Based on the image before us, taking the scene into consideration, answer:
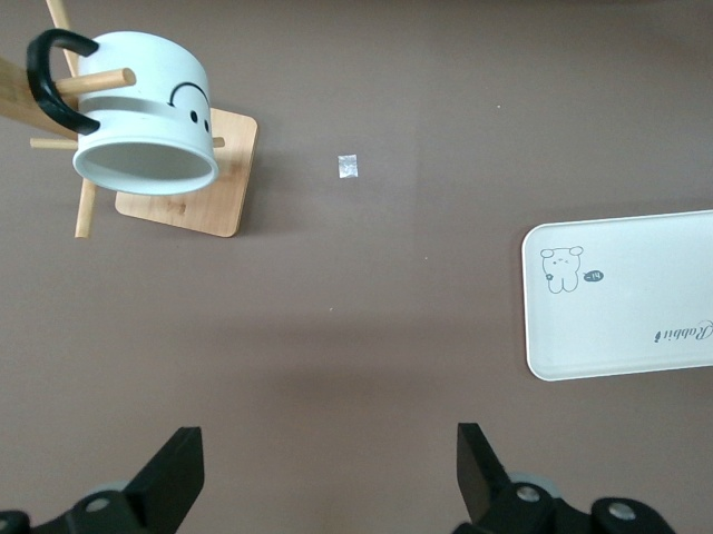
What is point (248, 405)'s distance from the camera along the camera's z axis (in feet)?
1.950

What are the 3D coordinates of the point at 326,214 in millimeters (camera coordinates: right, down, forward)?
(-44, -77, 578)

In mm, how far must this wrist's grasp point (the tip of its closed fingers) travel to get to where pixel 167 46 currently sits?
274

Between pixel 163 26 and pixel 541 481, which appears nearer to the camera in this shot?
pixel 163 26

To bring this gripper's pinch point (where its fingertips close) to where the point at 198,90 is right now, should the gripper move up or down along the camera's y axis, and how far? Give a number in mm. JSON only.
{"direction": "up", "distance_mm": 191}

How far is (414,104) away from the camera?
0.569 m

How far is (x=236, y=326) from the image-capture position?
586 millimetres

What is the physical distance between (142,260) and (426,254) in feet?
1.253

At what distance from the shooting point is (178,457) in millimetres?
130

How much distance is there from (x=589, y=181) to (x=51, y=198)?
72.2cm

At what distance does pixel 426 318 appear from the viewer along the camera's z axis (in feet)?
1.945

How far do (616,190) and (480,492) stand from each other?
59.1cm

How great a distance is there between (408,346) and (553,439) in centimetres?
25.1

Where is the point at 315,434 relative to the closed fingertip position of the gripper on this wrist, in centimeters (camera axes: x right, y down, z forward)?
(-5.1, 16.5, 43.6)

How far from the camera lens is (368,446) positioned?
1.981ft

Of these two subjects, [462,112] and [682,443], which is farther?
[682,443]

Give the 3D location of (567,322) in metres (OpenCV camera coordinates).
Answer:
(0.289, 0.070, 0.598)

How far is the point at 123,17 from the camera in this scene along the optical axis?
54.9 centimetres

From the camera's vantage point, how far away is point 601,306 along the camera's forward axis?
59.9 centimetres

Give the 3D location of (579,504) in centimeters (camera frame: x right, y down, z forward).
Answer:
(31.8, 33.8, 61.9)

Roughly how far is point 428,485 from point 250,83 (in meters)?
0.603

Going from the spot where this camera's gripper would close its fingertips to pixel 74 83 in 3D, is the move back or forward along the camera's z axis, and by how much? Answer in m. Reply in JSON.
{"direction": "forward", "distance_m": 0.086}

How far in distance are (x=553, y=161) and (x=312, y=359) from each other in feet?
1.391

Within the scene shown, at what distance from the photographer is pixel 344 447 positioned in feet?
1.978
